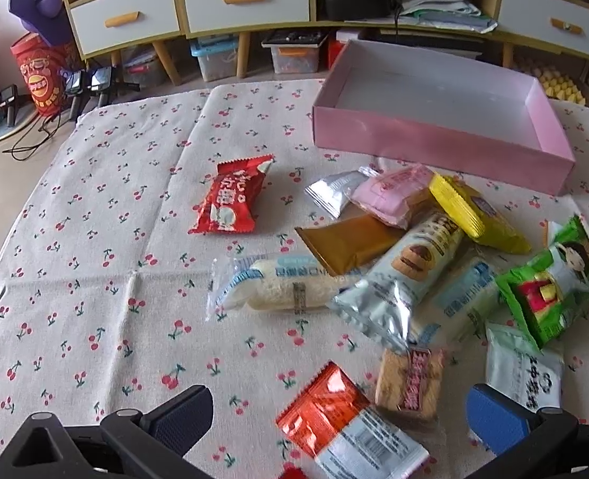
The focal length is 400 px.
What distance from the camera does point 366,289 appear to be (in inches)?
8.59

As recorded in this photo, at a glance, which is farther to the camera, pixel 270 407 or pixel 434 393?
pixel 270 407

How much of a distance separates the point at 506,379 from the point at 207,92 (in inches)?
18.04

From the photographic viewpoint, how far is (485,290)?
23.6 cm

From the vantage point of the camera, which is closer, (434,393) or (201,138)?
(434,393)

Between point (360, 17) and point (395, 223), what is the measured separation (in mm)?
975

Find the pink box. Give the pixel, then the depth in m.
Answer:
(442, 140), 0.328 m

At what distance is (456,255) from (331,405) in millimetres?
138

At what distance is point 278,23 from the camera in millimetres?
1036

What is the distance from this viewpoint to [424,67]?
45.0 cm

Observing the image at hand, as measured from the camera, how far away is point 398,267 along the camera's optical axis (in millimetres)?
225

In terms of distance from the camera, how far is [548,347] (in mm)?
219

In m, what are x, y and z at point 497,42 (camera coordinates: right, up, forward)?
(0.619, 0.663, 1.033)

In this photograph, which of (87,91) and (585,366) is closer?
(585,366)

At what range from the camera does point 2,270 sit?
31.4 centimetres

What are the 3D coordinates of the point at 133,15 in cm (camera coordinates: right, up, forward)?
(-50.2, 69.7, 99.4)

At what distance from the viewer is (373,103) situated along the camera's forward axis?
0.43m

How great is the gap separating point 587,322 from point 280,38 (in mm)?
1125
